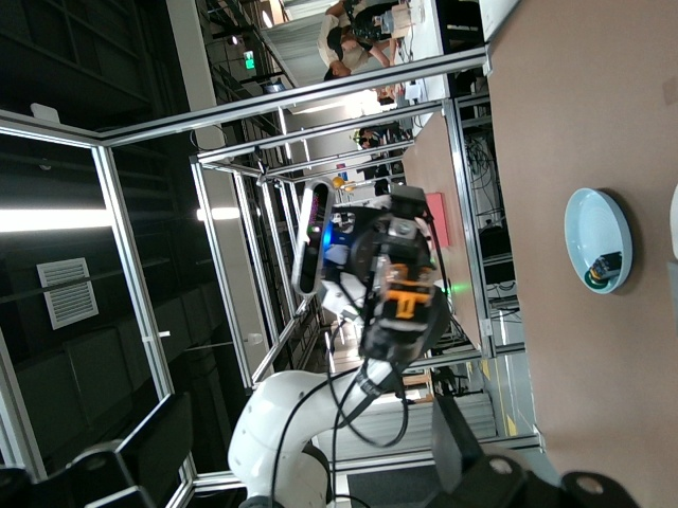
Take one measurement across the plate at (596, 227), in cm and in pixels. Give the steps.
Actual size: about 17.9 cm
Edges: (588, 188), (608, 292)
Size in pixels = sqrt((608 - 588)^2 + (292 - 188)^2) = 106 px
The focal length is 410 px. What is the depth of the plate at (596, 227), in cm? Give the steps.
Distance from the camera = focal length * actual size / size in pixels = 410 * 17.9 / 106 = 69.2 cm
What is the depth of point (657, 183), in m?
0.546
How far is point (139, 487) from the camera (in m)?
0.106
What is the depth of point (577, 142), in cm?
73.0
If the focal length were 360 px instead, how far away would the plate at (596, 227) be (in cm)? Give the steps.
Distance from the camera = focal length * actual size / size in pixels = 360 * 17.9 / 106 = 60.8 cm
